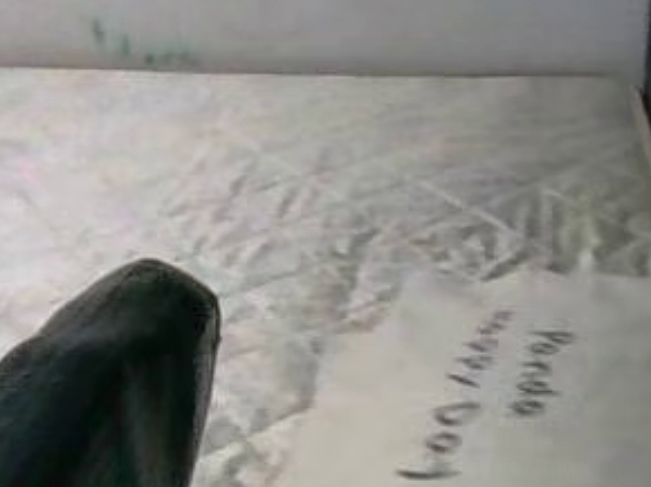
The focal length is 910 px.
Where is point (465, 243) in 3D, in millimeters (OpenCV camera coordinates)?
(142, 1, 913)

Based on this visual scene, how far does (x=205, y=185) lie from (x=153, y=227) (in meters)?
0.103

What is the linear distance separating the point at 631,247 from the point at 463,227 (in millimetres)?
174

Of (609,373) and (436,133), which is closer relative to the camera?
(609,373)

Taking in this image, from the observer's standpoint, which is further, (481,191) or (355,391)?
(481,191)

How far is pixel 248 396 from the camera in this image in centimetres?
73.9

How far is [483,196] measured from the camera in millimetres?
998

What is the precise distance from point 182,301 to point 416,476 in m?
0.353

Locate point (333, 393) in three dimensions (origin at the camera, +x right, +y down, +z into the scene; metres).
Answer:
(0.005, 0.088, 0.532)

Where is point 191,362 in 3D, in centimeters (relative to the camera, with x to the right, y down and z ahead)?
(-1.3, 1.2, 9.4)

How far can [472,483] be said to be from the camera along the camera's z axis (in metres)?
0.411

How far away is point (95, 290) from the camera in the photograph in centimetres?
9.2

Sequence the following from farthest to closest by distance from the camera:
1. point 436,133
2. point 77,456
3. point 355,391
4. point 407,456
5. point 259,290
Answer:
point 436,133 > point 259,290 > point 355,391 > point 407,456 > point 77,456

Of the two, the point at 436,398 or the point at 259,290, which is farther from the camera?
the point at 259,290

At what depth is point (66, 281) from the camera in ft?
3.020

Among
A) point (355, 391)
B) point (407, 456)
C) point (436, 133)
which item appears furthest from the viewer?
point (436, 133)

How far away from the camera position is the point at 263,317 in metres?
0.835

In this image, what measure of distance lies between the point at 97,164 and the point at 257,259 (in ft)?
1.084

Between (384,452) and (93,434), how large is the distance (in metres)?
0.394

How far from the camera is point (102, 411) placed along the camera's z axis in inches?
2.88

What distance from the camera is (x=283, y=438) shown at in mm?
692

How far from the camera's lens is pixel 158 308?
8.9cm

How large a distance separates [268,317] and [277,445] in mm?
171
